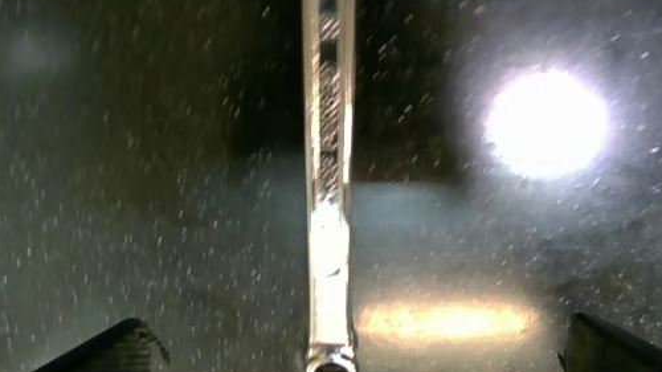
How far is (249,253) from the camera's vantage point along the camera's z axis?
0.462 ft

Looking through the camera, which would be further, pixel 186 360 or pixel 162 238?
pixel 186 360

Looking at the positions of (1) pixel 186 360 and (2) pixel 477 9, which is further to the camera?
(1) pixel 186 360

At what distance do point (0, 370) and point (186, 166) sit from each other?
123mm

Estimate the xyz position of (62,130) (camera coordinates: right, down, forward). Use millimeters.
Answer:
(-78, -16, 127)

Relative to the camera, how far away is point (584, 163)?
0.394 ft

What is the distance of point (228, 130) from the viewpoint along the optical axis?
12.4 centimetres

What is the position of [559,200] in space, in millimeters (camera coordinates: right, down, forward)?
(68, 4, 125)

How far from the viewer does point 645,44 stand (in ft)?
0.346

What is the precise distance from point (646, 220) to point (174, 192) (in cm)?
14.5

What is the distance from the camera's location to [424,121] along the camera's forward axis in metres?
0.118

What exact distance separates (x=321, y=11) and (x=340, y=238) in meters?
0.065

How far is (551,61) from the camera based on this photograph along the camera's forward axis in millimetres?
110

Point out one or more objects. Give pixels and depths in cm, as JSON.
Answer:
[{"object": "dark speckled table", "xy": [93, 144], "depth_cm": 12.9}]

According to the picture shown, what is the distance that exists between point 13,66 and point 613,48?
16.1cm

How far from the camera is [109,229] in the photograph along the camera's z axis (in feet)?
0.462

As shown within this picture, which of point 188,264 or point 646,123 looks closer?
point 646,123

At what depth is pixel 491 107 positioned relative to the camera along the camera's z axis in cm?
11.6
